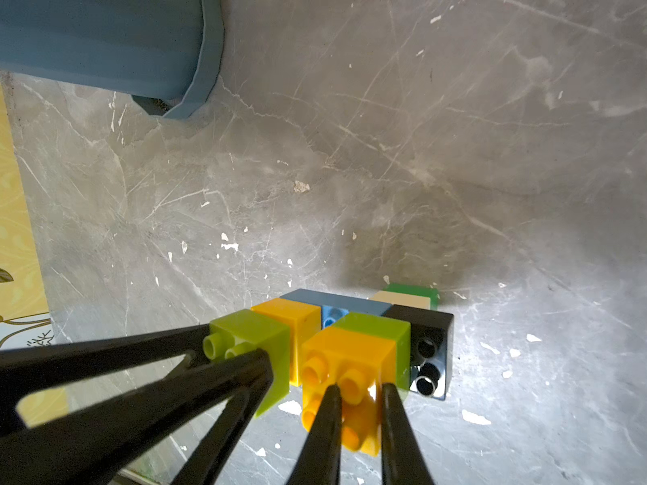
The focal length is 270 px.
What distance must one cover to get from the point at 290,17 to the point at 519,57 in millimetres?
150

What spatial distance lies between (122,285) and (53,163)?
0.197 m

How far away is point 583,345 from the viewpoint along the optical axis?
0.398 ft

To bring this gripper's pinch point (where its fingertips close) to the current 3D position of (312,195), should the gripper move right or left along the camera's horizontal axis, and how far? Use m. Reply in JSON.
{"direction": "left", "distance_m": 0.019}

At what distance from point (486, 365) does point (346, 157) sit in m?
0.147

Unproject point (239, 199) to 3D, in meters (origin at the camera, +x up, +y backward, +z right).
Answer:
(0.034, -0.237, -0.067)

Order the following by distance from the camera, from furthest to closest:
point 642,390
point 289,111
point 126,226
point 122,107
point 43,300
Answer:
point 43,300, point 126,226, point 122,107, point 289,111, point 642,390

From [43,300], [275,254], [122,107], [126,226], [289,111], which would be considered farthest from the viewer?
[43,300]

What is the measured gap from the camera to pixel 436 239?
0.155m

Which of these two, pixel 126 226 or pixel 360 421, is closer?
pixel 360 421

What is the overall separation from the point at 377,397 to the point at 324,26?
0.202m

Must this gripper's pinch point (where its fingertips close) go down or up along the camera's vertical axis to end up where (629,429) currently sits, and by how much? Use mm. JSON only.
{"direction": "down", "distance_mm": 35}

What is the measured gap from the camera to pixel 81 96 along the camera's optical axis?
13.99 inches

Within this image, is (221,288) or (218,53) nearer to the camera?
(218,53)

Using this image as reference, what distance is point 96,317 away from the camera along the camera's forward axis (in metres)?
0.408

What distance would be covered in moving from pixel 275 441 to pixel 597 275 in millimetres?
266

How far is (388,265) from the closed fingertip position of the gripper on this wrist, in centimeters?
9.2

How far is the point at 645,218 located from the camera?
10.4cm

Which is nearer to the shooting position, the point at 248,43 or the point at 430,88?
the point at 430,88

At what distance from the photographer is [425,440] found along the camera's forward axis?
0.565 ft

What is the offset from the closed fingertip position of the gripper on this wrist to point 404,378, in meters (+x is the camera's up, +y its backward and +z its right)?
(0.002, -0.008, 0.019)

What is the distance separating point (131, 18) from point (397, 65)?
0.183 metres

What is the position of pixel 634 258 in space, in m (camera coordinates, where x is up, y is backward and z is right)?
(-0.007, -0.108, 0.144)

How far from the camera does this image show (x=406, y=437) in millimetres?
67

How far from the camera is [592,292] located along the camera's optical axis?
117mm

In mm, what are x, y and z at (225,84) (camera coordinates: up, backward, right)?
(119, -232, -78)

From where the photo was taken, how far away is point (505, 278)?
0.137m
